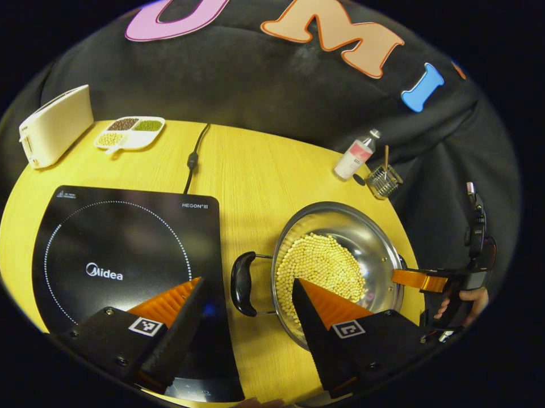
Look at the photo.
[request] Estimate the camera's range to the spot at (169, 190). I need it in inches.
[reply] 10.2in
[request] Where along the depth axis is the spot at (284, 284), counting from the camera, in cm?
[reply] 21.7cm
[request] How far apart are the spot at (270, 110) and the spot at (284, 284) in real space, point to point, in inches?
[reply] 17.6in
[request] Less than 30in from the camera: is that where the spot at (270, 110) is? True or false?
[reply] true
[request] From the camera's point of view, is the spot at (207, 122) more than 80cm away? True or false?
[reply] false
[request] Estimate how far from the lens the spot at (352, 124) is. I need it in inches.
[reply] 19.0in
